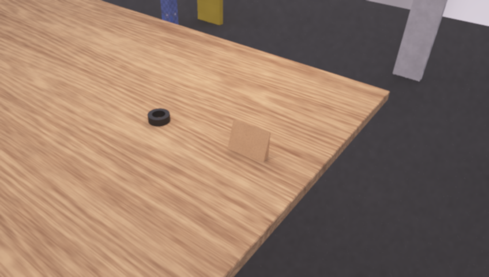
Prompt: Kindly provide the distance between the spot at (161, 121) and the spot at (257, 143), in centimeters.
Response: 24.9

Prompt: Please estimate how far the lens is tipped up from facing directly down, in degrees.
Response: 54

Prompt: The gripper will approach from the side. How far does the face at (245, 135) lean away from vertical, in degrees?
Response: 20

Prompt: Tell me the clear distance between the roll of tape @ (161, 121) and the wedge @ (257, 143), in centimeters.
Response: 17.4

